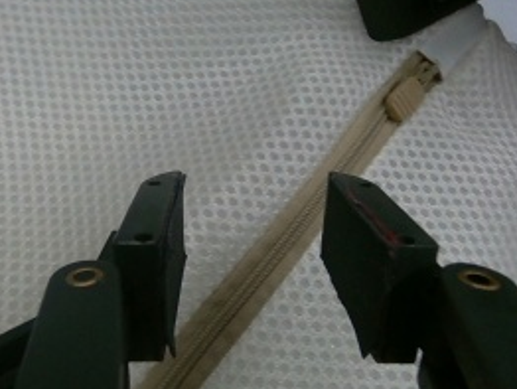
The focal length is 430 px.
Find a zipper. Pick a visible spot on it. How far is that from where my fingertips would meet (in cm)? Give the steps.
Where the fingertips would meet: at (249, 212), depth ≈ 11.4 cm
Zipper: at (220, 320), depth ≈ 13.4 cm
Ahead = object depth - fingertip depth = 13.4 - 11.4 = 2.0 cm
Right of the fingertips ≈ -0.7 cm
Down from the fingertips ≈ 3.5 cm
Straight-line distance = √(ahead² + right² + down²) = √(2.0² + (-0.7)² + 3.5²) = 4.1 cm
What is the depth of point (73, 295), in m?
0.066
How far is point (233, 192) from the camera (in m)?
0.153
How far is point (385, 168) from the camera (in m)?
0.159
